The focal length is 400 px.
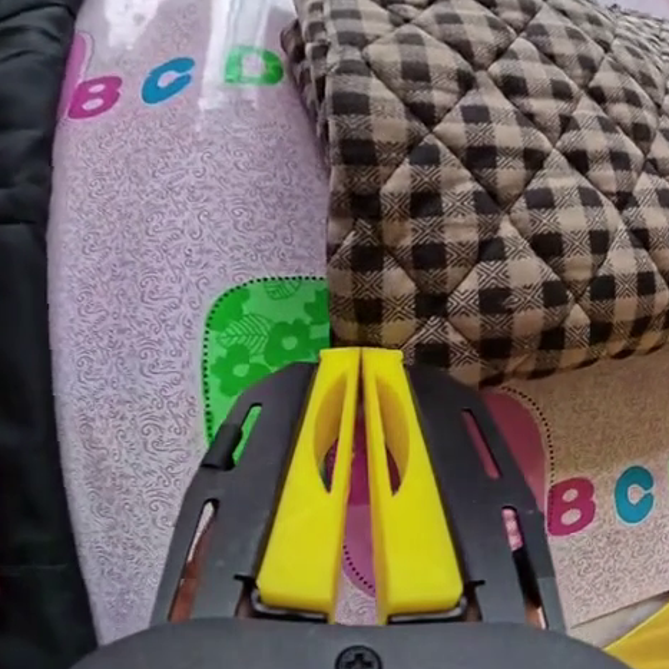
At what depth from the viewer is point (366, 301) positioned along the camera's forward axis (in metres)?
0.142

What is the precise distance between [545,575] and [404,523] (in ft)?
0.096

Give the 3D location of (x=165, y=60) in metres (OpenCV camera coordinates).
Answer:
(-0.109, -0.176, 0.213)

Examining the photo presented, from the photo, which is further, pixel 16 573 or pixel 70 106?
pixel 70 106

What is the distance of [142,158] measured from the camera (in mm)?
198

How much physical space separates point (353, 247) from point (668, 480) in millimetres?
256

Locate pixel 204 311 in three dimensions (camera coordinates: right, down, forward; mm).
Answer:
(-62, -11, 186)

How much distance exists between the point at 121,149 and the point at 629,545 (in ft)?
1.278

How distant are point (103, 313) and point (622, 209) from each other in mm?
247

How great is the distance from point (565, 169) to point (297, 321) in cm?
13.8

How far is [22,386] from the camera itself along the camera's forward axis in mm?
165

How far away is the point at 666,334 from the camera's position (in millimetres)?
155

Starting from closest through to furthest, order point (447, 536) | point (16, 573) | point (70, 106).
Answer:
point (447, 536)
point (16, 573)
point (70, 106)

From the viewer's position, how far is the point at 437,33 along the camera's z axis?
0.479 ft

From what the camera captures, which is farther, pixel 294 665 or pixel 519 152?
pixel 519 152

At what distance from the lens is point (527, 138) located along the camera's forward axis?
14.3cm

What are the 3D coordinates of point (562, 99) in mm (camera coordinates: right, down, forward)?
(101, -108, 147)

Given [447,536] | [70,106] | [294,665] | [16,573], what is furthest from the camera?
[70,106]

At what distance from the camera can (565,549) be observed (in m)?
0.186

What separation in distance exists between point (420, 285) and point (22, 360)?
0.629ft

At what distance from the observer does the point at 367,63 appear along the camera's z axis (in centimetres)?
14.0

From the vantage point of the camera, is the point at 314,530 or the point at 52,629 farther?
the point at 52,629

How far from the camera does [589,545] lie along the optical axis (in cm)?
18.7
